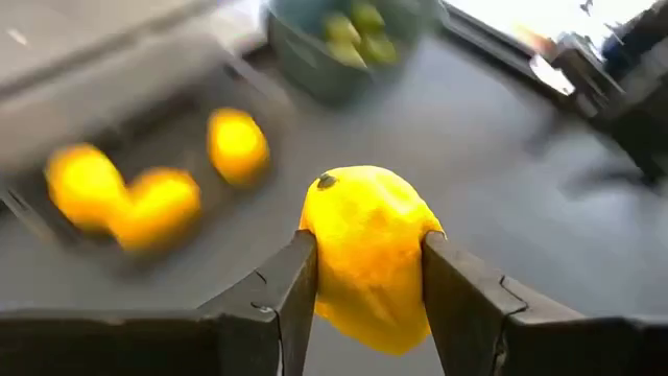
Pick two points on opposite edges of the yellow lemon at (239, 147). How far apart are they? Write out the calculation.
Actual size ~ 5.1 cm
Endpoints: (208, 147), (267, 147)
Apparent size = 267 - 208 = 59 px
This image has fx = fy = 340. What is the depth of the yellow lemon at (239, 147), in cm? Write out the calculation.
Distance from the camera = focal length * actual size / apparent size = 340 * 5.1 / 59 = 29.4 cm
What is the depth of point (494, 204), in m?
0.36
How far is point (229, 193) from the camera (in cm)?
30.7
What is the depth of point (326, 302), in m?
0.10
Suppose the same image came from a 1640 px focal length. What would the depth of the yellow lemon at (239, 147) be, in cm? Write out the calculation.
Distance from the camera = focal length * actual size / apparent size = 1640 * 5.1 / 59 = 141.8 cm
